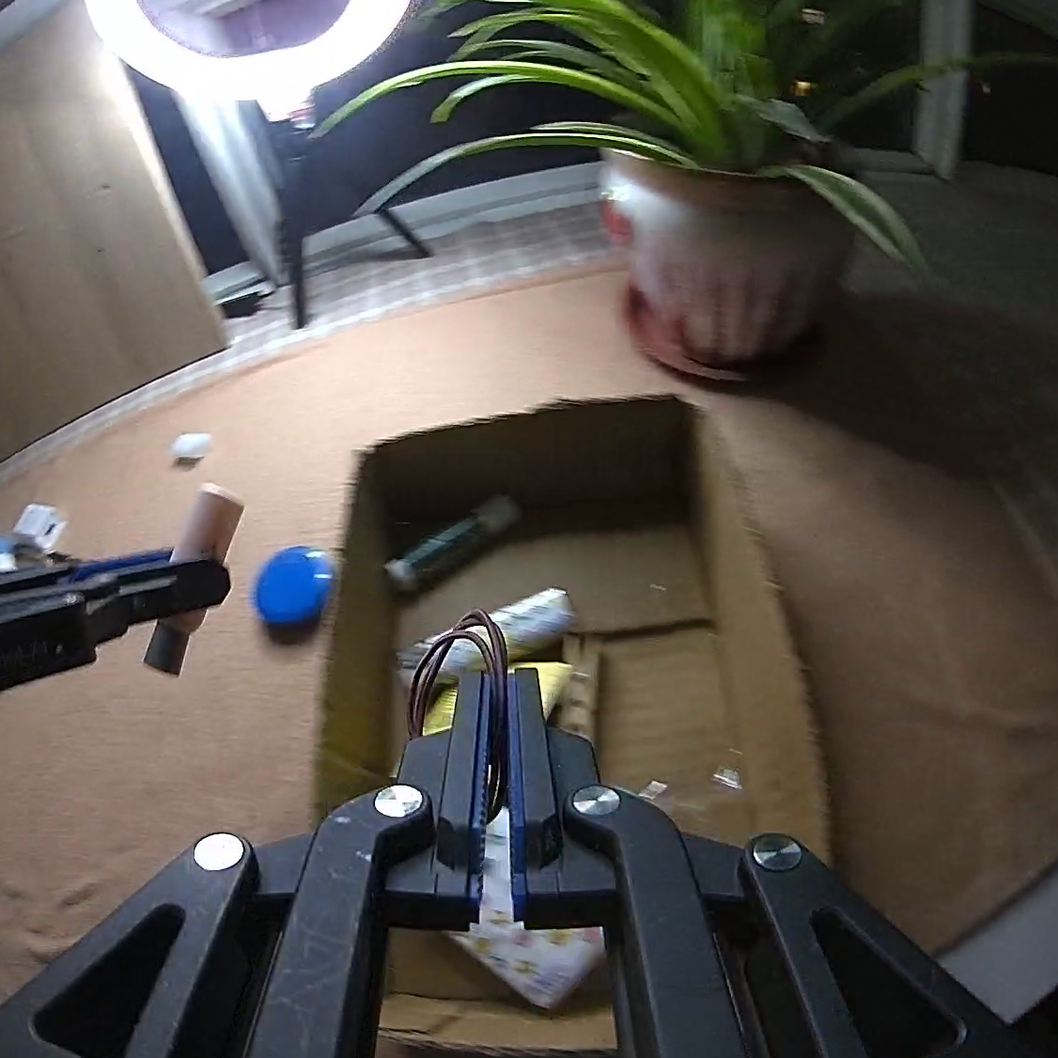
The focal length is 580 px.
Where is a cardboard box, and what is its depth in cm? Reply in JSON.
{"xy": [522, 419], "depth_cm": 26.4}
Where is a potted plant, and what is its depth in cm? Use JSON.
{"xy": [730, 269], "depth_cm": 25.9}
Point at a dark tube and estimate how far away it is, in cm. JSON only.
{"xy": [456, 534], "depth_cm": 28.6}
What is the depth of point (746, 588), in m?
0.214
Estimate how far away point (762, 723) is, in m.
0.197
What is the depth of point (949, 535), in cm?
25.2
